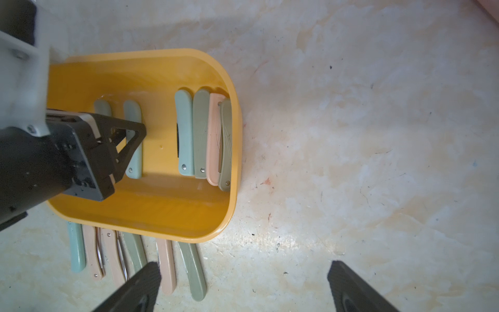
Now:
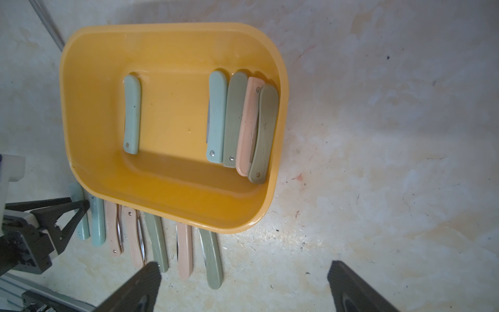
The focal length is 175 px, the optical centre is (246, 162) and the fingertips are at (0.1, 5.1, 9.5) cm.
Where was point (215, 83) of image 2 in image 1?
[181, 101]
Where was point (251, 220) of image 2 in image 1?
[220, 226]
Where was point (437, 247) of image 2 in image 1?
[395, 233]
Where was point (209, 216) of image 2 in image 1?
[185, 227]
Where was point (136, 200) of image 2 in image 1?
[114, 221]
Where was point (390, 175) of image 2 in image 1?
[346, 171]
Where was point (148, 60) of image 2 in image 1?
[116, 84]
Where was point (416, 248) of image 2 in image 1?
[378, 236]
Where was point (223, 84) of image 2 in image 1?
[188, 102]
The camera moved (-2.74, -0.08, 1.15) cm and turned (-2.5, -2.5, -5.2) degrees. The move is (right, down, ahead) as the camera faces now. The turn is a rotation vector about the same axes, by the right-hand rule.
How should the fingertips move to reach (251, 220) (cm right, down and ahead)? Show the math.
Same point in image 1: (220, 226)
Lens distortion: small
Corrected for the turn = (220, 226) rotated by (2.5, 2.5, 5.2) degrees = (223, 215)
Parallax in x = 223 - 251 = -28 px
Pixels from centre = 223 - 246 = -23 px
Depth = (focal length * move right - pixels from centre * move ahead) / parallax = (175 * (-2.74) - (-23) * 1.15) / (-28) = (-479.5 - (-26.45)) / (-28) = -453.05 / (-28) = 16.2 cm
Right of the camera ~ 0.5 cm
Down from the camera ~ 5.0 cm
From the fingertips = (right, down, depth) - fingertips = (0.5, 5.0, 16.2) - (0.1, 5.1, 9.5) = (0.4, -0.1, 6.7) cm
Would closing now pinch that exact spot? no
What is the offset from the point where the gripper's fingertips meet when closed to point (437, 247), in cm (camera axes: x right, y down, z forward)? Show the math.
Same point in image 1: (395, 233)
Lens distortion: small
Corrected for the turn = (395, 233) rotated by (2.5, 2.5, 5.2) degrees = (399, 240)
Parallax in x = 399 - 437 = -38 px
Pixels from centre = 399 - 246 = 153 px
Depth = (focal length * move right - pixels from centre * move ahead) / parallax = (175 * (-2.74) - 153 * 1.15) / (-38) = (-479.5 - 175.95) / (-38) = -655.45 / (-38) = 17.2 cm
Right of the camera ~ 18.9 cm
Down from the camera ~ 7.8 cm
From the fingertips = (right, down, depth) - fingertips = (18.9, 7.8, 17.2) - (0.1, 5.1, 9.5) = (18.8, 2.7, 7.7) cm
Would closing now pinch that exact spot? no
